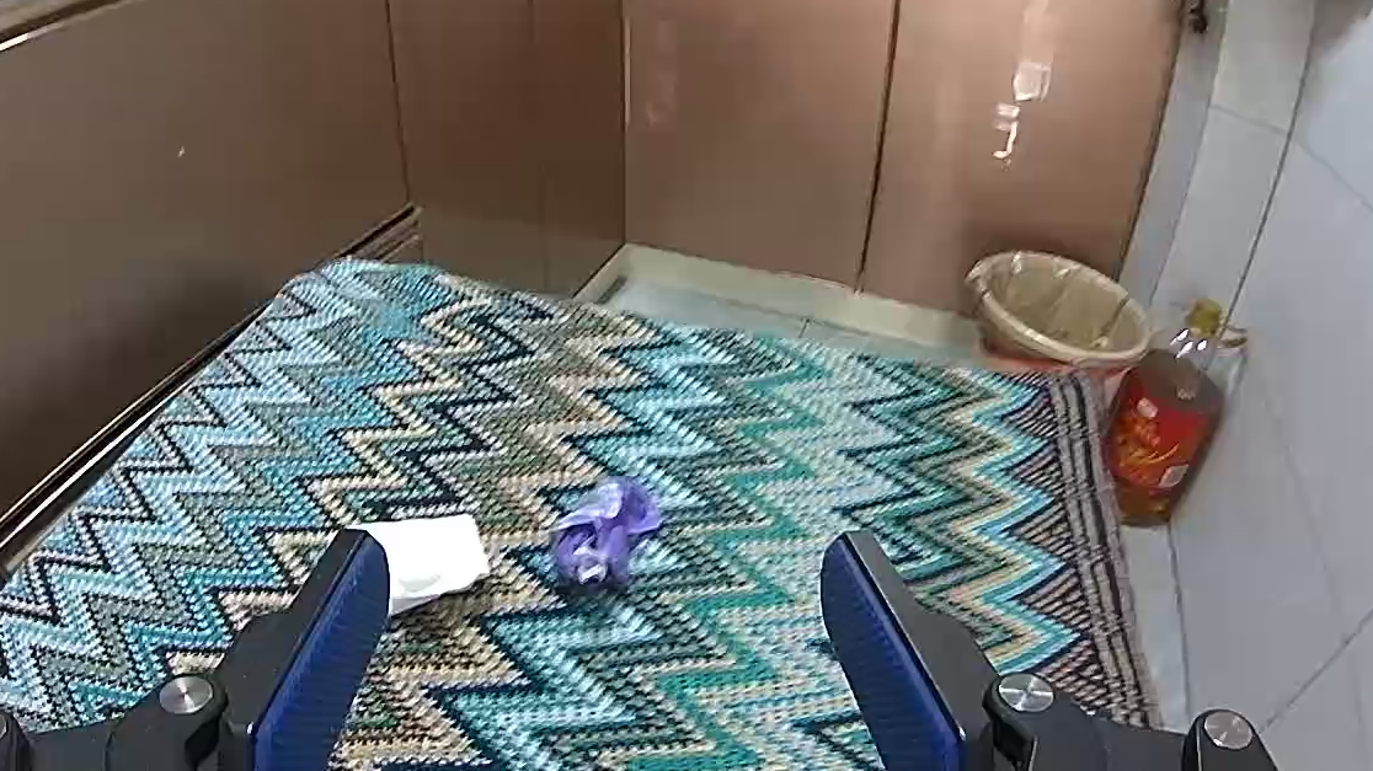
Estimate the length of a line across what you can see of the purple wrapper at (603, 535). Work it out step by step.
Physical size ≈ 3.7 cm
Endpoints: (565, 514), (634, 553)
Apparent size = sqrt((634 - 565)^2 + (553 - 514)^2) = 79 px
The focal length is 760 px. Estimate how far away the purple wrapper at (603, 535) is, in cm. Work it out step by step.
Distance from the camera = focal length * physical size / apparent size = 760 * 3.7 / 79 = 35.6 cm
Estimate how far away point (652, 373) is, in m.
0.475
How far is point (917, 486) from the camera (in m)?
0.391
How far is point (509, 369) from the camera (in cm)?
48.3
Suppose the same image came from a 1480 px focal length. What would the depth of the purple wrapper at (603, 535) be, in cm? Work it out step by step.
Distance from the camera = focal length * physical size / apparent size = 1480 * 3.7 / 79 = 69.3 cm
